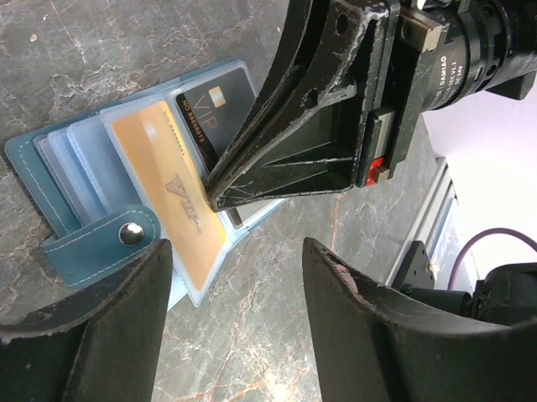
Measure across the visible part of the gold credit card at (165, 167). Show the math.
Real size ≈ 8.8 cm
Edge pixels: (137, 111), (214, 265)
Size in pixels = sqrt((214 - 137)^2 + (265 - 111)^2) = 172 px
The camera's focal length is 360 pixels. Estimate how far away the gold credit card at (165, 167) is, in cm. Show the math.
Distance = focal length * real size / size in pixels = 360 * 8.8 / 172 = 18.4 cm
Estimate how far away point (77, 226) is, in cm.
15.4
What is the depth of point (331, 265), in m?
0.11
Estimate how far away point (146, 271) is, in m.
0.11
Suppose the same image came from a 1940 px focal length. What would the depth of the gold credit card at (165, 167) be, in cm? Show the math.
Distance = focal length * real size / size in pixels = 1940 * 8.8 / 172 = 99.3 cm
